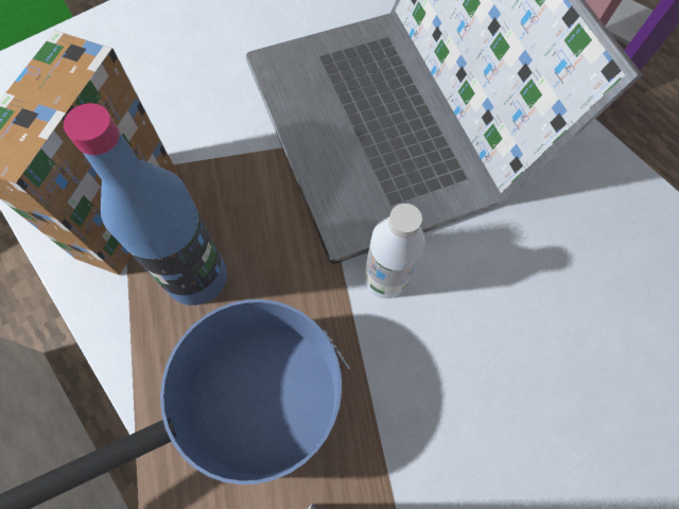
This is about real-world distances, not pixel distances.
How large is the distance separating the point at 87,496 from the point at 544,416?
1106mm

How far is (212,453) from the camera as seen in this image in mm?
528

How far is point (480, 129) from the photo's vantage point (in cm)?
65.1

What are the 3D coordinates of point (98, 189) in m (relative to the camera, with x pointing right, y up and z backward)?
(-0.247, 0.067, -0.507)

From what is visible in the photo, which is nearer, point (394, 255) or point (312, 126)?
point (394, 255)

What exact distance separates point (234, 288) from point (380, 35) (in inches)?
17.42

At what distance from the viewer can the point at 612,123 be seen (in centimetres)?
187.3

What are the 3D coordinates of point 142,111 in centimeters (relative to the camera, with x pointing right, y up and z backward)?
(-21.3, 15.5, -53.7)

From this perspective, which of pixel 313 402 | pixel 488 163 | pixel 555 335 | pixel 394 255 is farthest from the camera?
pixel 488 163

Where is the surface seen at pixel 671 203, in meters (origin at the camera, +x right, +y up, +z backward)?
(0.445, 0.069, -0.666)

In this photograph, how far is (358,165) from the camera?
2.165ft

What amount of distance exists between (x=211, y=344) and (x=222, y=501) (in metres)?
0.162

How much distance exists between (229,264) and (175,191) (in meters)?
0.203

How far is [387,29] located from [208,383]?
1.871 ft

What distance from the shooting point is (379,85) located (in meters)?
0.711

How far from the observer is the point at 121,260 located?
0.597 meters

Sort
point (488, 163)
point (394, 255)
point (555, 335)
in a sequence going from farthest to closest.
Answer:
point (488, 163) → point (555, 335) → point (394, 255)

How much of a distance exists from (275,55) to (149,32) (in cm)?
20.3

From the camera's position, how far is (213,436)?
53.5 cm

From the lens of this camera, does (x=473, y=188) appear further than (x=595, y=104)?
Yes

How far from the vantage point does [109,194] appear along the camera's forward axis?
389 mm

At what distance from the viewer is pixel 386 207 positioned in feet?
2.092
